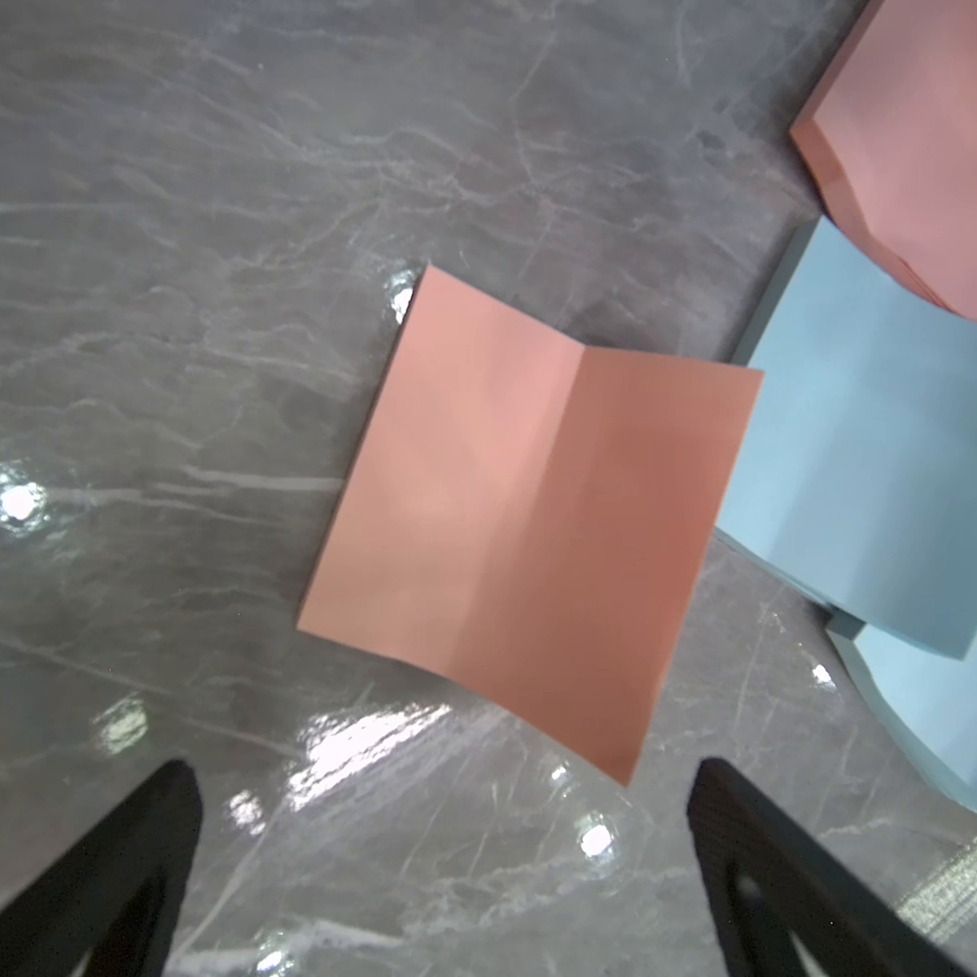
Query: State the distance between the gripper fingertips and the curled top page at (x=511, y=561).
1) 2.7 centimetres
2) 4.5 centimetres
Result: 2
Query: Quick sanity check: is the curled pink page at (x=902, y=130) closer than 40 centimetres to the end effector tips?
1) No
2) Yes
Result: 2
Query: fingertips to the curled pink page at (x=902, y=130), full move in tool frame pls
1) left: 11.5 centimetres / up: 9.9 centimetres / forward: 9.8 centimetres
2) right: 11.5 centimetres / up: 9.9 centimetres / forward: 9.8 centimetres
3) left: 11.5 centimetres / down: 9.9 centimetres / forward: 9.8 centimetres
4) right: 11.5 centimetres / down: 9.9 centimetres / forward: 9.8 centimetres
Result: 2
